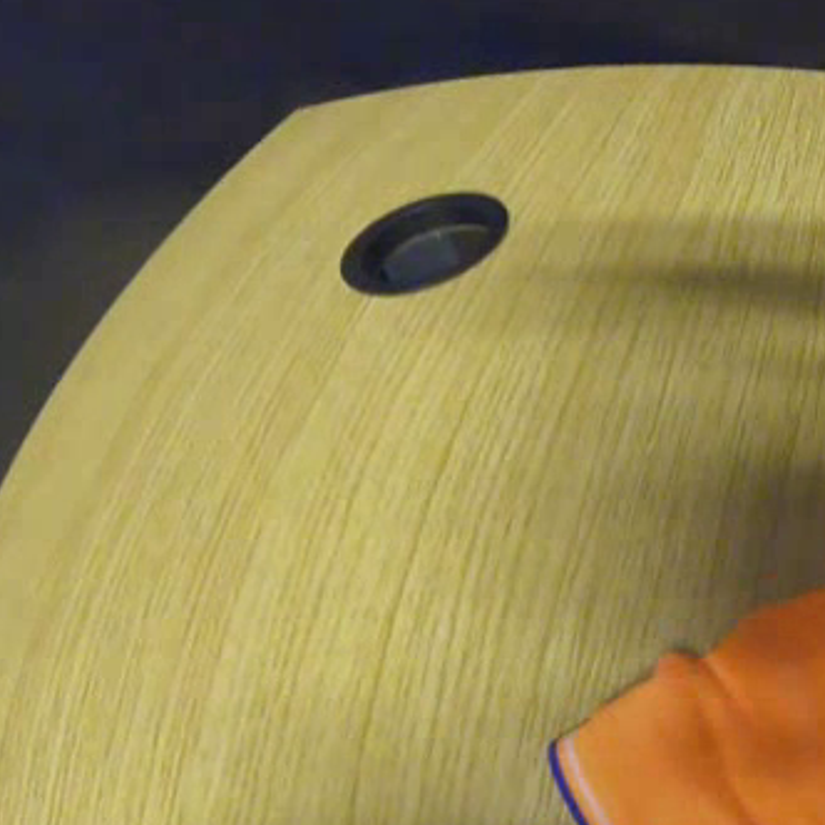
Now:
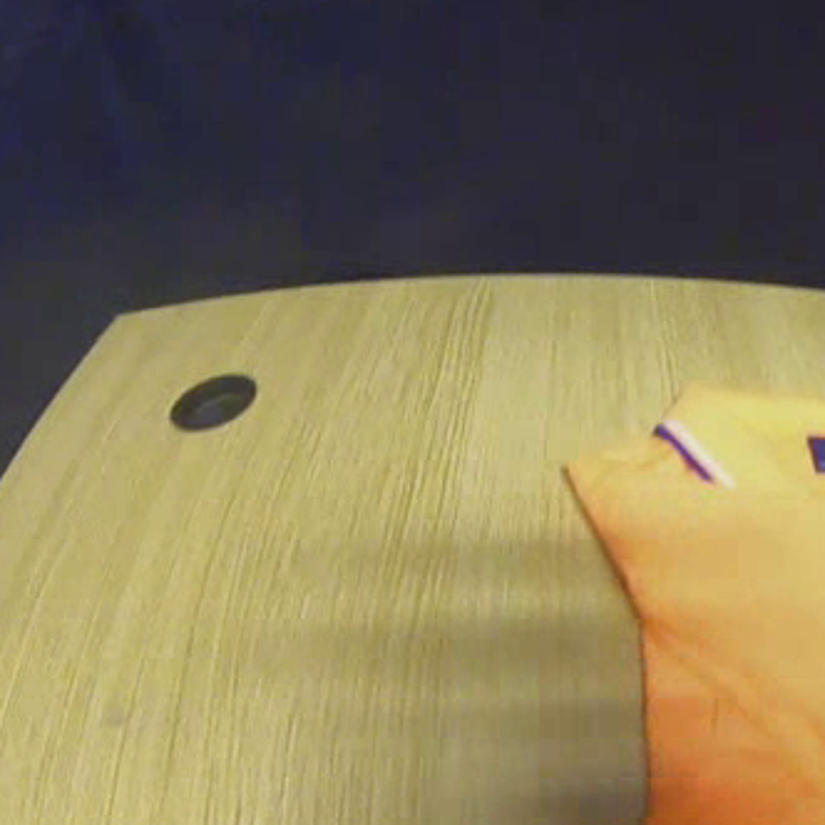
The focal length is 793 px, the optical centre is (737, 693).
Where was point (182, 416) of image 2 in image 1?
[374, 254]
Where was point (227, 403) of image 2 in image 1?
[456, 239]
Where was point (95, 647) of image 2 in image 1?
[177, 773]
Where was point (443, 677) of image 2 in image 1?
out of view
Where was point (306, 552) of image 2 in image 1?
[619, 627]
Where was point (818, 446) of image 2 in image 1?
out of view
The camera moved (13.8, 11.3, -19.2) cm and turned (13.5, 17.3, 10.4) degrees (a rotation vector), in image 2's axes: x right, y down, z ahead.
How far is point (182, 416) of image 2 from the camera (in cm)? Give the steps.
Same point in image 1: (374, 254)
Lens distortion: too large to triangulate
Depth ≈ 38.5 cm
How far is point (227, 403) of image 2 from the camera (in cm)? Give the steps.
Same point in image 1: (456, 239)
Lens distortion: too large to triangulate
Depth ≈ 39.6 cm
